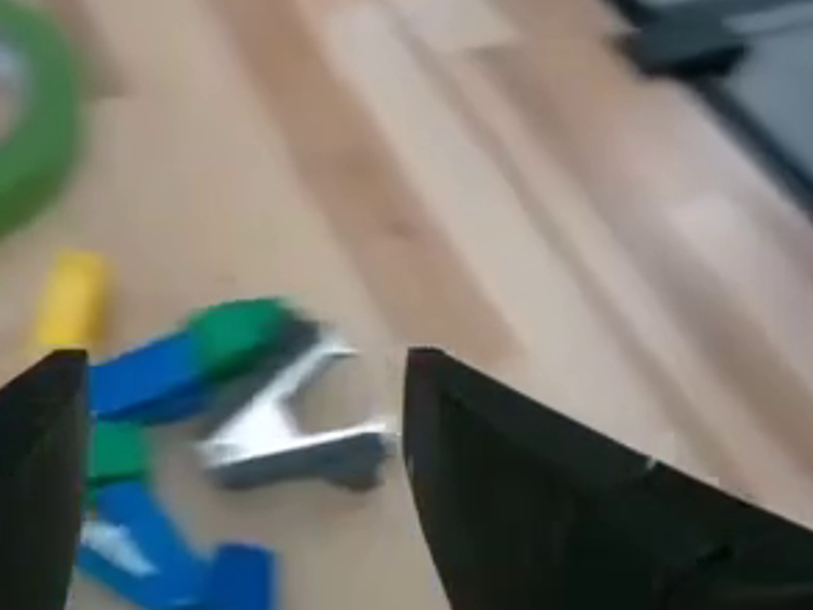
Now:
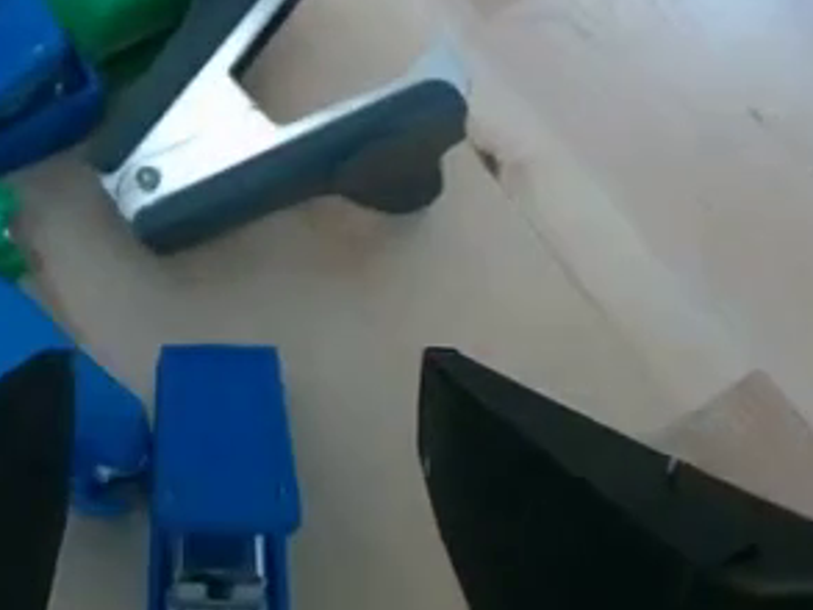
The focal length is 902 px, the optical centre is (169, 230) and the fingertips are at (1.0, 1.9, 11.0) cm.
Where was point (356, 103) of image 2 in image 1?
[337, 436]
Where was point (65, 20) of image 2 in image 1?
[199, 362]
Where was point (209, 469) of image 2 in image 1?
[230, 604]
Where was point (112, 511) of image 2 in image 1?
out of view
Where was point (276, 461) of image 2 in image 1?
out of view
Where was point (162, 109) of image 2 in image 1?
[239, 413]
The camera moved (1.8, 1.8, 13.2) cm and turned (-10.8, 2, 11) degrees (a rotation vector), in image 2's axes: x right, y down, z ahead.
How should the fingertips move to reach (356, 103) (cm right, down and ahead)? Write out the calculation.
Match in image 1: (337, 436)
Lens distortion: small
Without the rotation = (337, 436) rotated by (10.8, -2, -11) degrees = (321, 231)
Parallax in y = 231 − 103 = 128 px
Pixels from centre = 231 − 230 = 1 px
Depth = (focal length × move down − pixels from centre × move ahead) ÷ parallax = (902 × 1.8 − 1 × 13.2) ÷ 128 = (1623.6 − 13.2) ÷ 128 = 1610.4 ÷ 128 = 12.6 cm
Right of the camera = (x − centre x) × depth ÷ focal length = (356 − 169) × 12.6 ÷ 902 = 2.6 cm
Down from the camera = (y − centre y) × depth ÷ focal length = (103 − 230) × 12.6 ÷ 902 = -1.8 cm
Offset = (right, down, depth) − fingertips = (2.6, -1.8, 12.6) − (1.0, 1.9, 11.0) = (1.6, -3.7, 1.6) cm
Between the fingers? no
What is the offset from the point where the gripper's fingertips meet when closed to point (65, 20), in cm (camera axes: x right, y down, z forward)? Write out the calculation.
Match in image 1: (199, 362)
Lens distortion: small
Without the rotation = (199, 362) rotated by (10.8, -2, -11) degrees = (176, 187)
Parallax in y = 187 − 20 = 167 px
Pixels from centre = 187 − 230 = -43 px
Depth = (focal length × move down − pixels from centre × move ahead) ÷ parallax = (902 × 1.8 − (-43) × 13.2) ÷ 167 = (1623.6 − (-567.6)) ÷ 167 = 2191.2 ÷ 167 = 13.1 cm
Right of the camera = (x − centre x) × depth ÷ focal length = (65 − 169) × 13.1 ÷ 902 = -1.5 cm
Down from the camera = (y − centre y) × depth ÷ focal length = (20 − 230) × 13.1 ÷ 902 = -3.0 cm
Offset = (right, down, depth) − fingertips = (-1.5, -3.0, 13.1) − (1.0, 1.9, 11.0) = (-2.5, -4.9, 2.1) cm
Between the fingers? no
